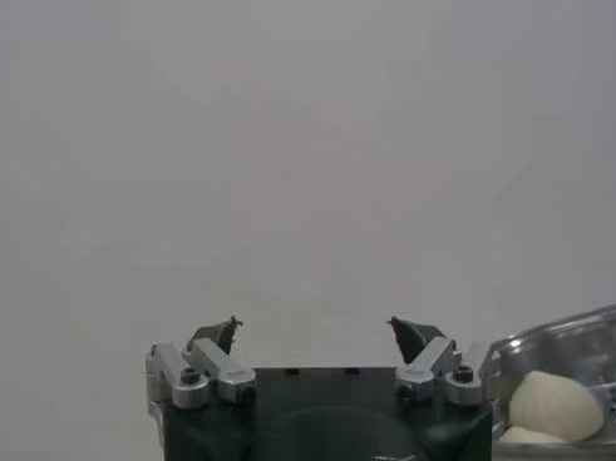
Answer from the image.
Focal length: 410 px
- Give me the range from the camera to the surface at (414,92). Answer in cm.
- Approx. 69 cm.
- What is the distance between the camera and the surface at (521,328)? Answer in cm.
- Approx. 69 cm.
- How far into the scene is the surface at (393,34), counting from the camera? Answer in cm.
- Approx. 69 cm.
- Could you estimate how far the surface at (45,137) is from the camera? Answer in cm.
- Approx. 57 cm.
